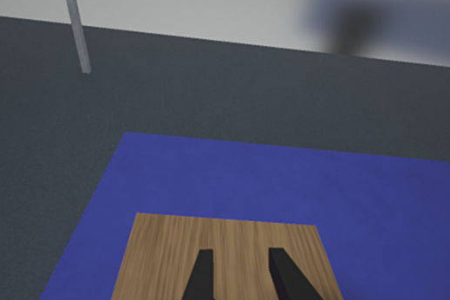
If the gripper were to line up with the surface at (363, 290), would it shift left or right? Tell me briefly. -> The surface at (363, 290)? right.
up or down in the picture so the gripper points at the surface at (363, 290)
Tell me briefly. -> Shift down.
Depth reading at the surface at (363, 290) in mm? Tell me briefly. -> 396 millimeters.
